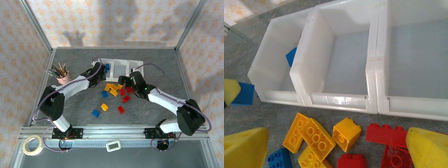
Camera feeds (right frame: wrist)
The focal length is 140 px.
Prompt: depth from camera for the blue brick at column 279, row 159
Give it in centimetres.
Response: 23.2 centimetres from the camera.

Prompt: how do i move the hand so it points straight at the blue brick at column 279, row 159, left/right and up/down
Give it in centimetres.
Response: Move the gripper 9.9 centimetres left and 14.7 centimetres down.

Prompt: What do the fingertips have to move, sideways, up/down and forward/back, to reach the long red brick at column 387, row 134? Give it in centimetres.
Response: 6.2 centimetres right, 6.1 centimetres down and 5.7 centimetres forward to get there.

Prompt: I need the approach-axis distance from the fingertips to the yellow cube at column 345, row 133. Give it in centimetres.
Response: About 7.5 centimetres, forward only.

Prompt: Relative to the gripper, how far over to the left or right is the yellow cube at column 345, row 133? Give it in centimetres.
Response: Estimate: 1.2 centimetres right.

